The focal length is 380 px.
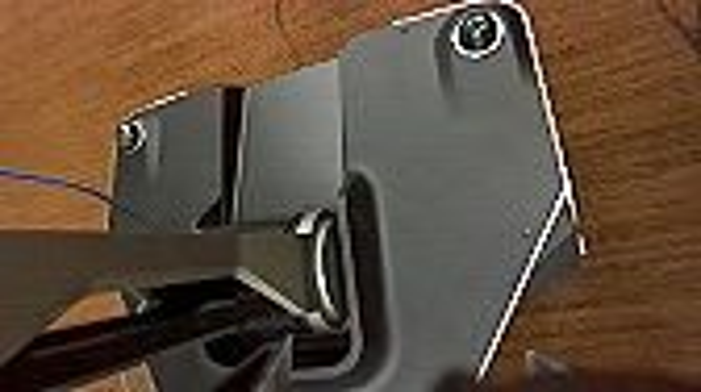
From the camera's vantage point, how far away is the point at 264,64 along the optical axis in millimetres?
786

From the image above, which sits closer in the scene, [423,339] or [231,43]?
[423,339]

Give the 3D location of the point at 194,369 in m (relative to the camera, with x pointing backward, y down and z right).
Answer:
(-0.473, 0.218, -0.196)

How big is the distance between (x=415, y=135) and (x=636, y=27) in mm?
411

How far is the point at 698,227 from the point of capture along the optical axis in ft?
1.724

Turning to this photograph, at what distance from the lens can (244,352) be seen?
43.9 centimetres

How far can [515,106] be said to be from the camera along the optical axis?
40.3 cm

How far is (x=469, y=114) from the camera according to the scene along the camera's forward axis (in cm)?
41.7

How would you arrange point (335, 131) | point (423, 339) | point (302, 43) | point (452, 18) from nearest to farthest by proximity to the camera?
point (423, 339), point (452, 18), point (335, 131), point (302, 43)

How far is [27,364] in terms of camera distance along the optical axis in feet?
0.602

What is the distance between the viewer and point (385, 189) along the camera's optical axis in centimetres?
42.5

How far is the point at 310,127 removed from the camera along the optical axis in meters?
0.530

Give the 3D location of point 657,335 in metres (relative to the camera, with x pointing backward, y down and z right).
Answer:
(-0.551, 0.205, 0.450)

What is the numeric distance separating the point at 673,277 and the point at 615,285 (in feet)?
0.238

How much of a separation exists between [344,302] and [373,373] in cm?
8.4

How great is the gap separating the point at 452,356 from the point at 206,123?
45.3 cm

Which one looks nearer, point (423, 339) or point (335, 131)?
point (423, 339)

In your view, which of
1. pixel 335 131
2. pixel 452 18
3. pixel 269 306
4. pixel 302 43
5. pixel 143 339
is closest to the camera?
pixel 143 339

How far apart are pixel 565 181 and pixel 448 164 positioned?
113 mm

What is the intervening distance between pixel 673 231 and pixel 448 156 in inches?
15.52

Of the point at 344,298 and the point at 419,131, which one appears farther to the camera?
the point at 419,131

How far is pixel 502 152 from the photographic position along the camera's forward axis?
0.397m

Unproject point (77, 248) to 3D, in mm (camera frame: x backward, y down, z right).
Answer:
(-189, 26, -137)
